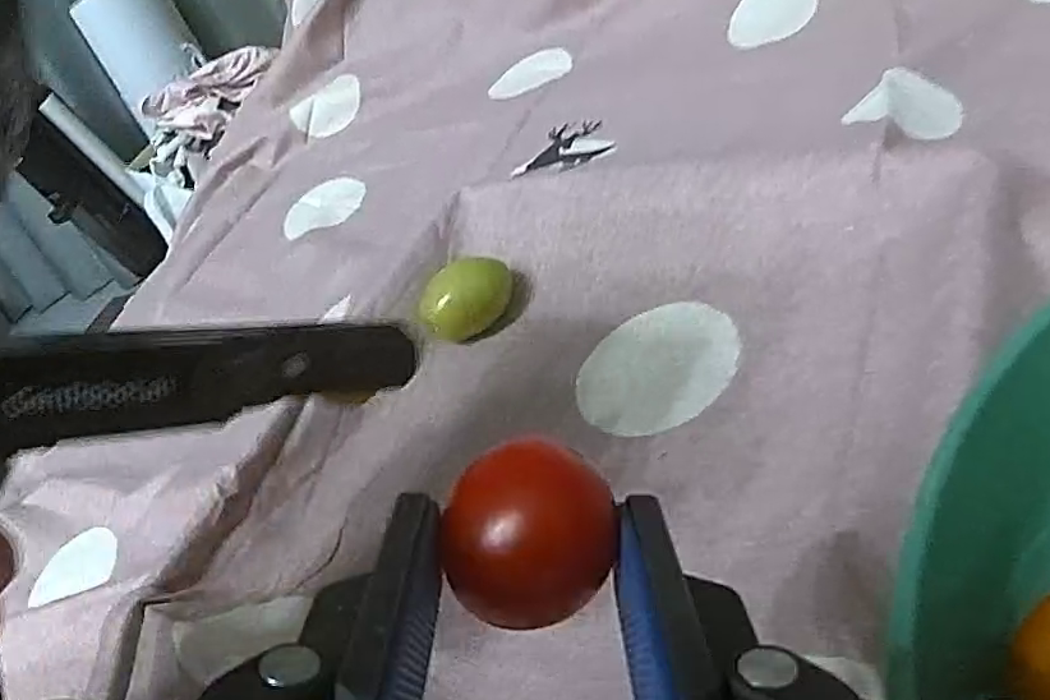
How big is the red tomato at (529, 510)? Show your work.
Actual size ≈ 2.9 cm
Opposite edges: (529, 438), (529, 627)
Apparent size = 627 - 438 = 189 px
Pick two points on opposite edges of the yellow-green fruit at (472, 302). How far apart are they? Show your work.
Actual size ≈ 3.6 cm
Opposite edges: (440, 270), (494, 324)
Apparent size = √((494 - 440)² + (324 - 270)²) = 76 px
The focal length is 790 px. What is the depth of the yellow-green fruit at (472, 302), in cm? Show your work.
Distance = focal length × actual size / apparent size = 790 × 3.6 / 76 = 37.4 cm
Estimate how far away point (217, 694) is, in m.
0.071
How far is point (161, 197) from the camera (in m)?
0.816
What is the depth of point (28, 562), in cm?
38.1
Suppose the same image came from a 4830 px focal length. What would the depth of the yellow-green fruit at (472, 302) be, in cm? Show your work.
Distance = focal length × actual size / apparent size = 4830 × 3.6 / 76 = 228.8 cm
